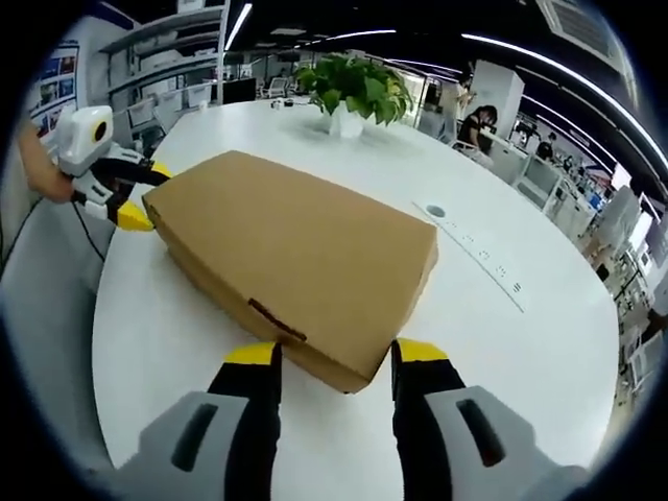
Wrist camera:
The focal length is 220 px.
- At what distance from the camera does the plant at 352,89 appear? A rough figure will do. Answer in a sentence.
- The plant at 352,89 sits about 0.51 m away.
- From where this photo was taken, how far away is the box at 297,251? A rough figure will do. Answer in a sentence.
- It's about 0.15 m away.
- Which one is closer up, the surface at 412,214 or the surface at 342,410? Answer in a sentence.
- The surface at 342,410 is nearer the lens.
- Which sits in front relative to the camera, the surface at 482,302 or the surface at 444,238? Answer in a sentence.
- The surface at 482,302 is in front.
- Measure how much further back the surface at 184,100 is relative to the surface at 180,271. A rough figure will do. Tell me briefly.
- 1.23 m more distance.
